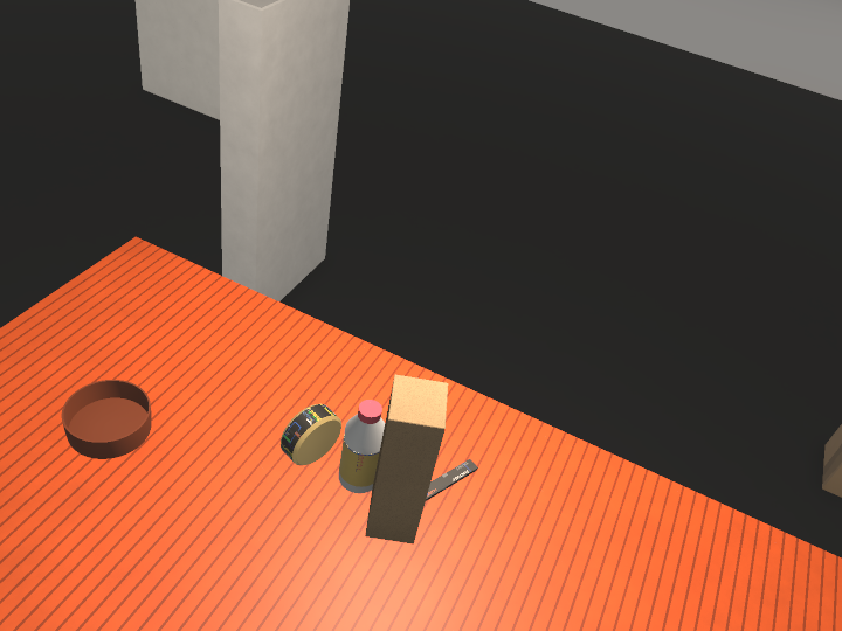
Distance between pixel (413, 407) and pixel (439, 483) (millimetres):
248
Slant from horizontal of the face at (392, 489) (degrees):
90
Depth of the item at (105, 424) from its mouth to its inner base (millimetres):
34
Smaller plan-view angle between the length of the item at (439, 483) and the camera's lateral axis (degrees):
39
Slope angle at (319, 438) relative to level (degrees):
90
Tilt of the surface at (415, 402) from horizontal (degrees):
0
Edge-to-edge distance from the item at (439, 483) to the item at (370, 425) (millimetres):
55
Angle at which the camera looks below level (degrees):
41
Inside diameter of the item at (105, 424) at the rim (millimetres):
107
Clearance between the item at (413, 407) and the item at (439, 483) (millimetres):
6
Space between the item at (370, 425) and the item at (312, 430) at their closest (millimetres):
26
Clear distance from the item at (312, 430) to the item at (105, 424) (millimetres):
183
